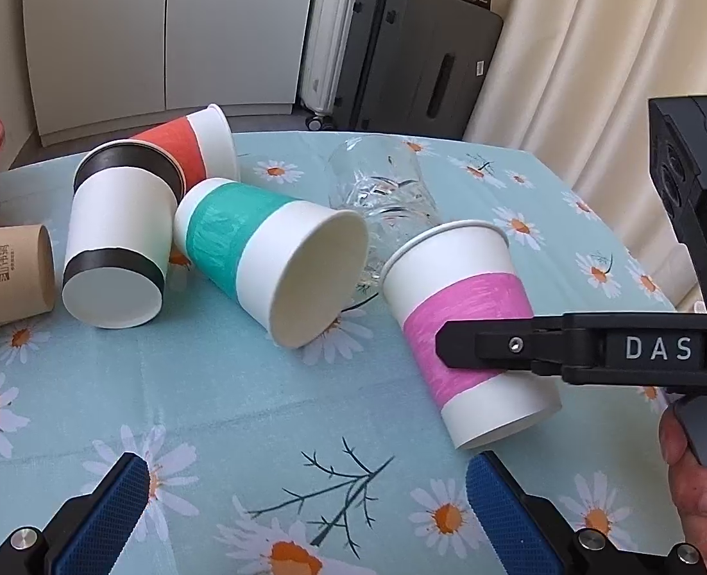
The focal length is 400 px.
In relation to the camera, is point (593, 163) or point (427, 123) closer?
point (593, 163)

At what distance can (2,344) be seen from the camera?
161 millimetres

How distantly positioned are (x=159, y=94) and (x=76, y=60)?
36.0 cm

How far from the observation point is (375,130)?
1165 mm

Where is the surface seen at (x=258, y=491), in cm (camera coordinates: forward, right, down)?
(15.1, -4.0, 8.7)

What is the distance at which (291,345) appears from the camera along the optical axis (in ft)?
0.653

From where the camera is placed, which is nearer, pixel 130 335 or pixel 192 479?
pixel 192 479

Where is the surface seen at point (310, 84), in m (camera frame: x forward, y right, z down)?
(1.390, -0.143, -0.793)

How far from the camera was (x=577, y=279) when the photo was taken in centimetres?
33.6

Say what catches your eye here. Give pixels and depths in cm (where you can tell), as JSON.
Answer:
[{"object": "bench", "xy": [180, 430], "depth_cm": 16.1}, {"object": "glass", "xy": [382, 199]}]

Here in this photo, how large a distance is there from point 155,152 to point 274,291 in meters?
0.125

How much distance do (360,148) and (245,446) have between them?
0.640 ft

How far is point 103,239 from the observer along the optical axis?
0.161 metres

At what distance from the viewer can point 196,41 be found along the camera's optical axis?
3.733 feet

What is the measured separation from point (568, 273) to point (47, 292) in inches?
16.04

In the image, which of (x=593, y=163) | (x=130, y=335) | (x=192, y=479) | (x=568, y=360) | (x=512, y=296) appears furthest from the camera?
(x=593, y=163)

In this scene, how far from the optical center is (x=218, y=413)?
0.565 feet

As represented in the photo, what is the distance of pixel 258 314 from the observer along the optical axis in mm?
175
